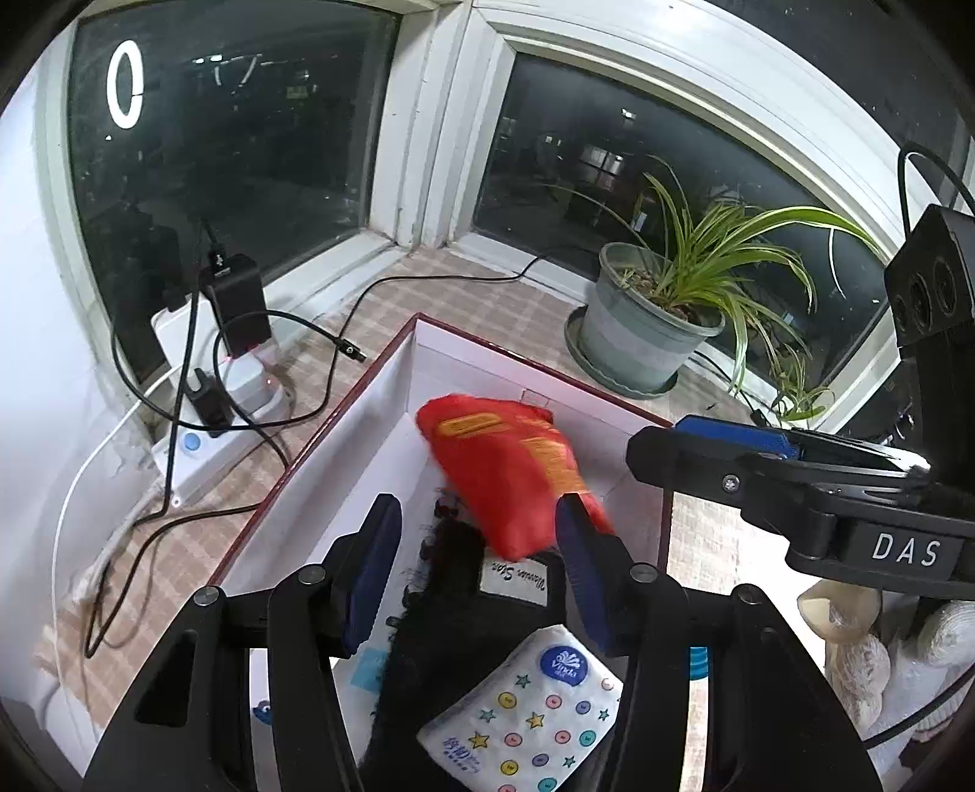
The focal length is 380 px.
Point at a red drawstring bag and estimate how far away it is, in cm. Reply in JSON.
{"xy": [512, 463], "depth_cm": 17.4}
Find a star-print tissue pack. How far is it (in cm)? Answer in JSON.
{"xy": [524, 719], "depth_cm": 9.8}
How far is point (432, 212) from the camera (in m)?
0.458
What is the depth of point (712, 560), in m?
0.277
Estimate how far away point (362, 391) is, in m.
0.197
